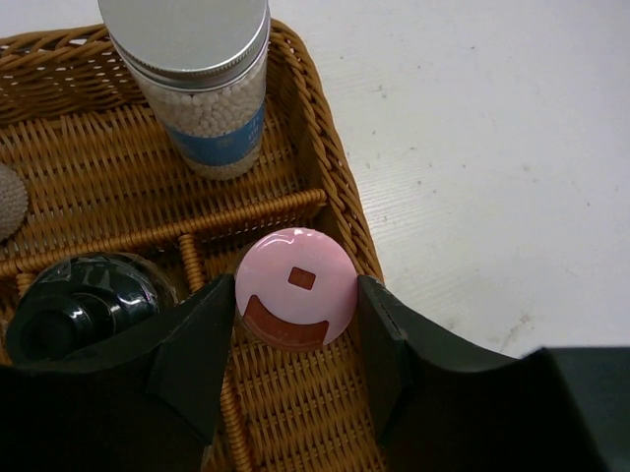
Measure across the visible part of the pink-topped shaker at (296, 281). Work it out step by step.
True span ≈ 4.5 cm
Endpoints: (296, 228), (296, 351)
Span in the image = 351 - 228 = 123 px
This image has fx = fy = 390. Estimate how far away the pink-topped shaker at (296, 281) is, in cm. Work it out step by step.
Distance = focal length · true span / span in the image = 390 · 4.5 / 123 = 14.3 cm
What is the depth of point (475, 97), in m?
0.340
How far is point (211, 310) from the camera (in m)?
0.105
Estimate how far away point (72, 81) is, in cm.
24.0
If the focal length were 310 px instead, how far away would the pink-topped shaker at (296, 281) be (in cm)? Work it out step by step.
Distance = focal length · true span / span in the image = 310 · 4.5 / 123 = 11.3 cm
